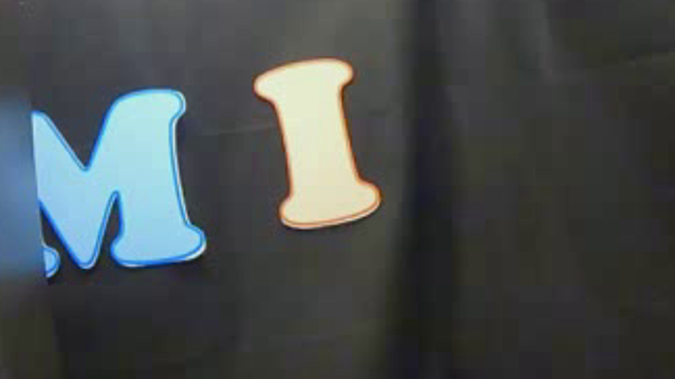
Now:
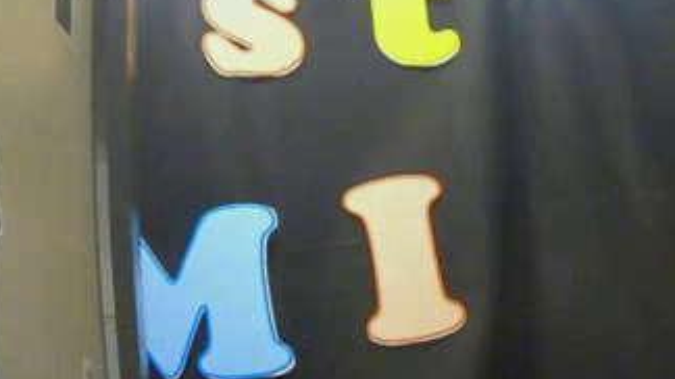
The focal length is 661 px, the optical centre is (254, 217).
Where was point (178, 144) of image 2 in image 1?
[88, 35]
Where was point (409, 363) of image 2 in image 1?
[323, 246]
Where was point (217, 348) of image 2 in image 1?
[129, 234]
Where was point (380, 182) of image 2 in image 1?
[291, 67]
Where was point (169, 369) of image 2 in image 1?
[83, 256]
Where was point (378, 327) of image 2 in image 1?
[290, 211]
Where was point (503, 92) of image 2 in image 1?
out of view
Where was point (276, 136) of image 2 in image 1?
[187, 26]
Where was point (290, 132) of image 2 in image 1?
[202, 22]
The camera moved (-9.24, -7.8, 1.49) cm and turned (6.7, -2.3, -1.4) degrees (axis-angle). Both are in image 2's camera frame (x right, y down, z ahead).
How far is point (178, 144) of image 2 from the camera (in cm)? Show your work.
Match in image 1: (88, 35)
Lens distortion: too large to triangulate
Depth by eye ≈ 98.9 cm
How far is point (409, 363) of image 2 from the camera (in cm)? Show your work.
Match in image 1: (323, 246)
Lens distortion: too large to triangulate
Depth by eye ≈ 94.6 cm
